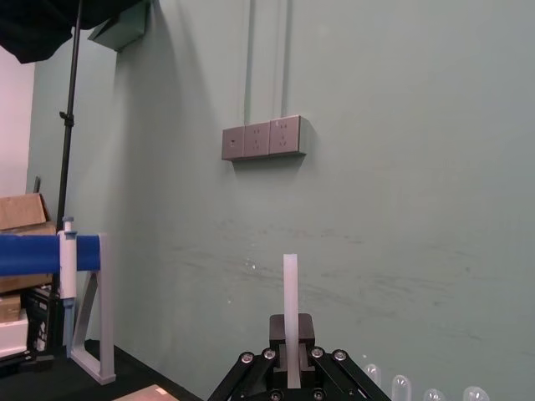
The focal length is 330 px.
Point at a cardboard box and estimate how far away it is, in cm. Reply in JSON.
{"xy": [10, 302], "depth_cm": 148.5}
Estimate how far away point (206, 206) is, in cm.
102.4
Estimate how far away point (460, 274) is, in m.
0.577
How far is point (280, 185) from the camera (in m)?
0.846
